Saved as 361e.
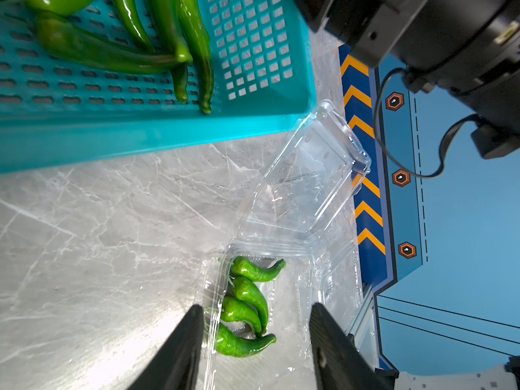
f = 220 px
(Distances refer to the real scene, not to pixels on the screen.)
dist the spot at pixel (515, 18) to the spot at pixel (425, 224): 61.8cm
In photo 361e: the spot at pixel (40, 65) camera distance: 14.0cm
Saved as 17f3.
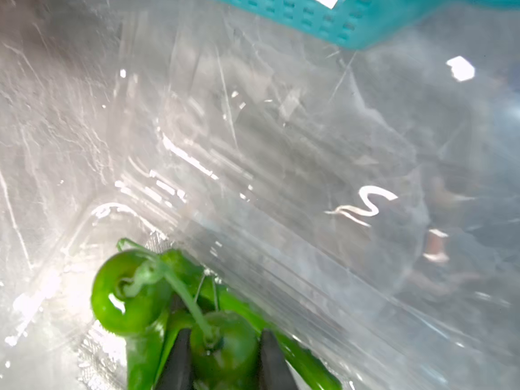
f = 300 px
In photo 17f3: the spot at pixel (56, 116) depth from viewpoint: 18.2cm
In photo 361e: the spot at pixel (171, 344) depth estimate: 6.8cm
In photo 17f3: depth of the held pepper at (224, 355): 8.3cm
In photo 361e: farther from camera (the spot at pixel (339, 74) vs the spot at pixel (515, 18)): the spot at pixel (339, 74)
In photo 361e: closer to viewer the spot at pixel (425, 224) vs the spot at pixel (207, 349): the spot at pixel (207, 349)
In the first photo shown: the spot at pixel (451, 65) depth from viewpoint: 11.5cm
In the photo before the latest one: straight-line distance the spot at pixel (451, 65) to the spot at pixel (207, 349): 29.6cm
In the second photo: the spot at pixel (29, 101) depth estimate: 18.3cm
